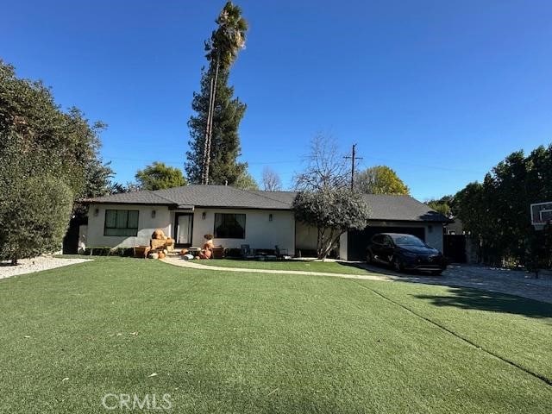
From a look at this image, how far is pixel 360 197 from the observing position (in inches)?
683

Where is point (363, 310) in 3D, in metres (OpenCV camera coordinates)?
(1.64, 1.94, 6.76)

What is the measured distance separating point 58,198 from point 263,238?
1016 centimetres

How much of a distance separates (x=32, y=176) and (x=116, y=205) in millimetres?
6520

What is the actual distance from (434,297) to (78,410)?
7.85 metres

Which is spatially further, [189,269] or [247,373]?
[189,269]

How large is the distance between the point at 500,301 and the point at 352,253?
11290 mm

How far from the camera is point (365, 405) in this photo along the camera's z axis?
3104 millimetres

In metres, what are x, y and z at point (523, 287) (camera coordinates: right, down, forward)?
(8.07, 2.63, 11.80)

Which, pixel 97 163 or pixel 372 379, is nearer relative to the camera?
pixel 372 379

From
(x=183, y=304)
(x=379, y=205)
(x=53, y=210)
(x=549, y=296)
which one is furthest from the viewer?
(x=379, y=205)

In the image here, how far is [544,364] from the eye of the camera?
426 cm

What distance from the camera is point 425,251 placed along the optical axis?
1445 centimetres

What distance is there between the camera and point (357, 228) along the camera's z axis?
56.8ft

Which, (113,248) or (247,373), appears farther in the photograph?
(113,248)

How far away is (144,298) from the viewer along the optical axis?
733 cm

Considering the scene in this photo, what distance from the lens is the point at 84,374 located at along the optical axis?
3.53 m

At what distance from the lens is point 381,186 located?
43.6 metres

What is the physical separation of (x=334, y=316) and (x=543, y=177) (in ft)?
52.5

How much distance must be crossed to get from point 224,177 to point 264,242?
598 inches

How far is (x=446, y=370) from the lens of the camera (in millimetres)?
3955

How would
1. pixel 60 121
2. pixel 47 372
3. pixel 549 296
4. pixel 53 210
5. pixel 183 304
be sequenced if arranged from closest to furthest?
pixel 47 372
pixel 183 304
pixel 549 296
pixel 53 210
pixel 60 121

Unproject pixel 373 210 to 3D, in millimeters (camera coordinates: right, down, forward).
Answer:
(5606, 174, 20891)
